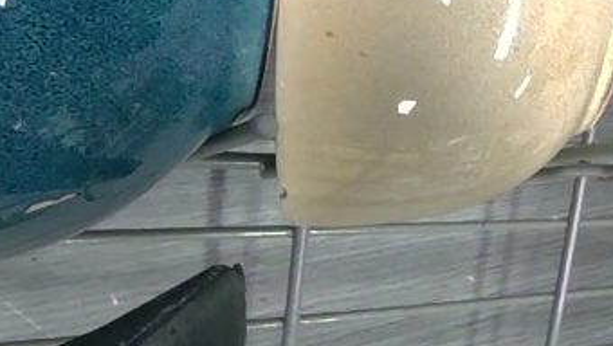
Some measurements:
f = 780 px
Camera distance of the spot at pixel x=15, y=217?

Approx. 12.0 cm.

please estimate depth for the spot at pixel x=242, y=193

Approx. 26.1 cm.

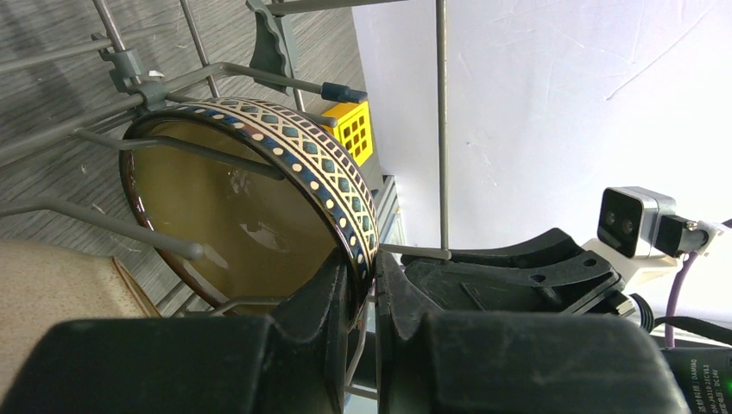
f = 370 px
Camera distance of the spot at pixel x=25, y=111?

Approx. 15.4 cm.

please estimate depth for the spot at pixel x=253, y=40

Approx. 28.5 cm.

